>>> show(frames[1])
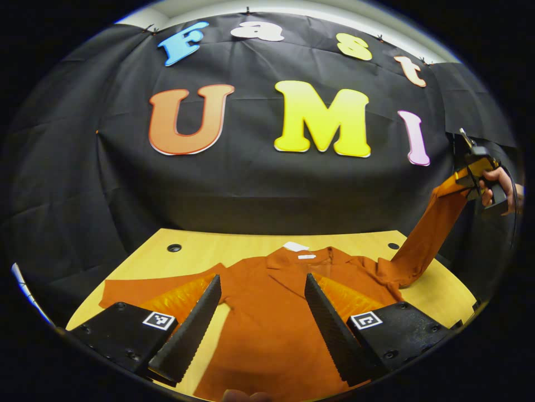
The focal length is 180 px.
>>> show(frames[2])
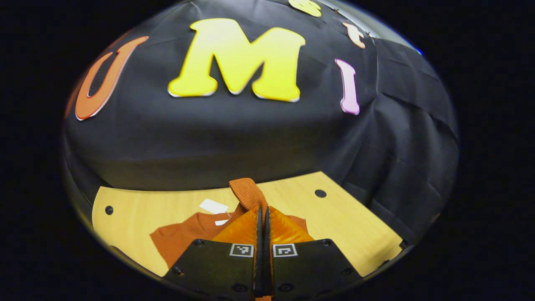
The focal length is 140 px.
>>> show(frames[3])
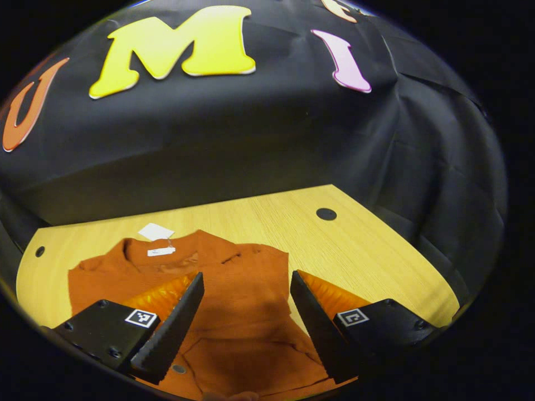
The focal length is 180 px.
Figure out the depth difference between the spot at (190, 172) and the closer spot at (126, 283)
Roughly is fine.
169 mm

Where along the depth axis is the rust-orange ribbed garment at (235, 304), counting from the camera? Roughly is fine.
208 mm

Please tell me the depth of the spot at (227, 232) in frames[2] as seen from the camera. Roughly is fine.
82 mm

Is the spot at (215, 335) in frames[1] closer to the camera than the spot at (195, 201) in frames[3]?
yes

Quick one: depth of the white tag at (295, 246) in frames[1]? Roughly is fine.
598 mm

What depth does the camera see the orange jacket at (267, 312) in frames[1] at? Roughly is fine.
310 mm

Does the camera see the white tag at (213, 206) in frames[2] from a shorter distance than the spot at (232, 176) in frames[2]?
yes

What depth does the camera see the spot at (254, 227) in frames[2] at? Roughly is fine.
92 mm

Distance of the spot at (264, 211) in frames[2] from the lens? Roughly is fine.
124 mm

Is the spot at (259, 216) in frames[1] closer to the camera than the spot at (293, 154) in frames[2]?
no

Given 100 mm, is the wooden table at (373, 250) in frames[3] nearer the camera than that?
no

